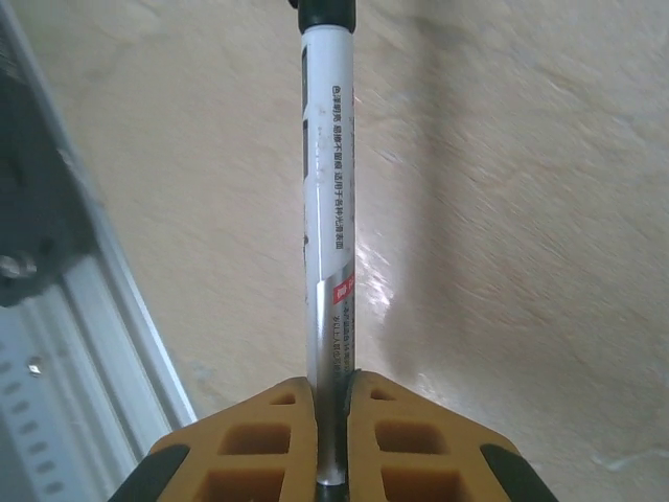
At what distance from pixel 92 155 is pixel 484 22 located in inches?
5.88

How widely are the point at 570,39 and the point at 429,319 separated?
0.08 metres

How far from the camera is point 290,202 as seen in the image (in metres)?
0.13

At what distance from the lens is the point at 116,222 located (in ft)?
0.54

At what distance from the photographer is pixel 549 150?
0.10 meters

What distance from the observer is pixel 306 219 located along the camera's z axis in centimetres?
8.2

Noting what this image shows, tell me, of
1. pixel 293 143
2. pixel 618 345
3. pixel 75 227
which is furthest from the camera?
pixel 75 227

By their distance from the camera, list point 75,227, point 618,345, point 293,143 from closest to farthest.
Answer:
1. point 618,345
2. point 293,143
3. point 75,227

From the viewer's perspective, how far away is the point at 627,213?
0.09m

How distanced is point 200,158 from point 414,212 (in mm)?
77

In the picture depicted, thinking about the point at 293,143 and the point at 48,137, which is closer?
the point at 293,143

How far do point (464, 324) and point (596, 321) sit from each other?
0.03 metres

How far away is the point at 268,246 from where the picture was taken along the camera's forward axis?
5.28 inches

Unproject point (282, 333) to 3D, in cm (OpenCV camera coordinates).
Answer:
(-1.6, 2.8, 13.6)

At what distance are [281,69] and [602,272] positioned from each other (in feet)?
0.34

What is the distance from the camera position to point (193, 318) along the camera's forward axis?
0.15m

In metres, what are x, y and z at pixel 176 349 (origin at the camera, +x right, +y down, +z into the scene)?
(-0.060, 0.039, 0.158)

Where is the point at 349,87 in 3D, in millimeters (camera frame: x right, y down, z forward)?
(3, -30, 77)

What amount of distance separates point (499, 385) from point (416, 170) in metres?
0.06

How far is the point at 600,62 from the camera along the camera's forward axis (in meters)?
0.09

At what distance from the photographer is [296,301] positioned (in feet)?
0.43

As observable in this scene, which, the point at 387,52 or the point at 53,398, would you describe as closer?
the point at 387,52
